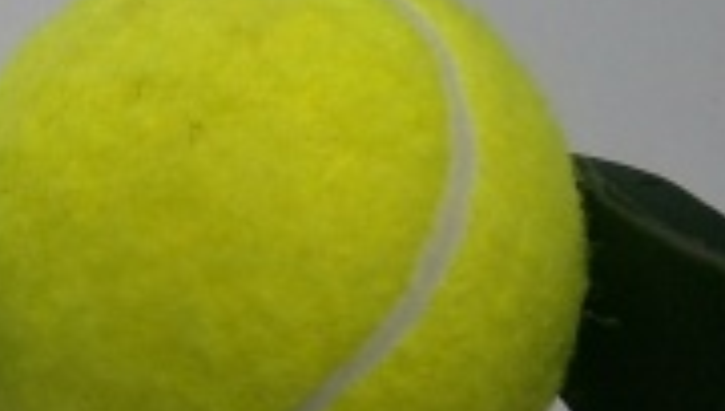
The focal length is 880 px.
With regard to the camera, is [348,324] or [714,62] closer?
[348,324]

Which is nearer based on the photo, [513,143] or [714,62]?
[513,143]

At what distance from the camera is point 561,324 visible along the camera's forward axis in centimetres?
8.9

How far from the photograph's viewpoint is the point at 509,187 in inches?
3.32

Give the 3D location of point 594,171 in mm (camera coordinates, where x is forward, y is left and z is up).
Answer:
(109, -26, 4)

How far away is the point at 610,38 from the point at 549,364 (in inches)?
6.26

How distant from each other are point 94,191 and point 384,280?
0.088 ft

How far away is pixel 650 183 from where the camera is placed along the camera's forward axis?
0.347 ft

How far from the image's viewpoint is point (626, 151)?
8.27 inches

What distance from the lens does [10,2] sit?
17.7 centimetres

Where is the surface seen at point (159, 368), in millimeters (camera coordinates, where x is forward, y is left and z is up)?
(74, 18, -14)

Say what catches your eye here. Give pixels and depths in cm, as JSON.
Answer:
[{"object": "yellow-green felt tennis ball", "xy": [255, 263], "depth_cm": 7.4}]

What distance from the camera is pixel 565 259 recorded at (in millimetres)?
90

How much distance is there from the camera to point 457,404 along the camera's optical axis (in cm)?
7.9

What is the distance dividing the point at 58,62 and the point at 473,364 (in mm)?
48

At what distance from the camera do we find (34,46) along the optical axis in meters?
0.086

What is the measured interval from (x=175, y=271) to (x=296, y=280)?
0.034 feet

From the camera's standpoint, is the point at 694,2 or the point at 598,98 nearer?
the point at 598,98
